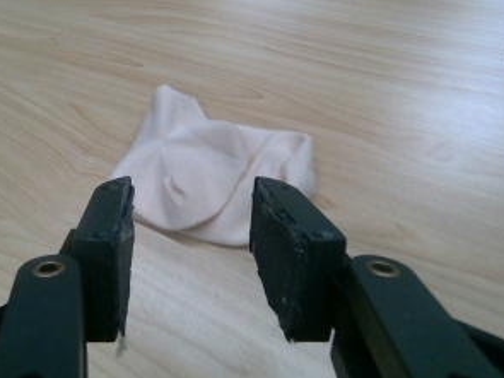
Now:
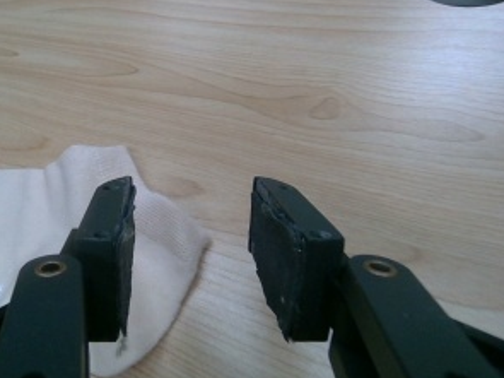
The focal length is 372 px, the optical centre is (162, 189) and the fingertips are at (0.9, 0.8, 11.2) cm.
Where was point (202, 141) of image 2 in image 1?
[329, 164]
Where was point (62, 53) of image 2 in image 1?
[186, 71]
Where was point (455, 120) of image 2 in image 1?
out of view
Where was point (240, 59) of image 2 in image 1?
[357, 99]
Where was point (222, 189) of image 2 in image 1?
[352, 205]
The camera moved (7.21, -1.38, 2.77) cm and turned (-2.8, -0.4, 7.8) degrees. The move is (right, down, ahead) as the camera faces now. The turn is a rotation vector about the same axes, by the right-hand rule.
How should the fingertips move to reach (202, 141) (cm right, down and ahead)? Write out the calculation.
In image 1: (329, 164)
Lens distortion: small
Corrected for the turn = (329, 164) rotated by (2.8, 0.4, -7.8) degrees = (327, 123)
Parallax in x = 327 - 202 = 125 px
Pixels from centre = 327 - 162 = 165 px
Depth = (focal length * move right - pixels from centre * move ahead) / parallax = (372 * 7.21 - 165 * 2.77) / 125 = (2682.12 - 457.05) / 125 = 2225.07 / 125 = 17.8 cm
Right of the camera = (x - centre x) * depth / focal length = (202 - 162) * 17.8 / 372 = 1.9 cm
Down from the camera = (y - centre y) * depth / focal length = (141 - 189) * 17.8 / 372 = -2.3 cm
From the fingertips = (right, down, depth) - fingertips = (1.9, -2.3, 17.8) - (0.9, 0.8, 11.2) = (1.0, -3.1, 6.6) cm
Between the fingers? no
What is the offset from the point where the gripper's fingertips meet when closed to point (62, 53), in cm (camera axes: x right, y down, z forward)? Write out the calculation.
In image 1: (186, 71)
Lens distortion: small
Corrected for the turn = (186, 71) rotated by (2.8, 0.4, -7.8) degrees = (171, 48)
Parallax in x = 171 - 62 = 109 px
Pixels from centre = 171 - 162 = 9 px
Depth = (focal length * move right - pixels from centre * move ahead) / parallax = (372 * 7.21 - 9 * 2.77) / 109 = (2682.12 - 24.93) / 109 = 2657.19 / 109 = 24.4 cm
Right of the camera = (x - centre x) * depth / focal length = (62 - 162) * 24.4 / 372 = -6.6 cm
Down from the camera = (y - centre y) * depth / focal length = (53 - 189) * 24.4 / 372 = -8.9 cm
From the fingertips = (right, down, depth) - fingertips = (-6.6, -8.9, 24.4) - (0.9, 0.8, 11.2) = (-7.5, -9.7, 13.2) cm
Between the fingers? no
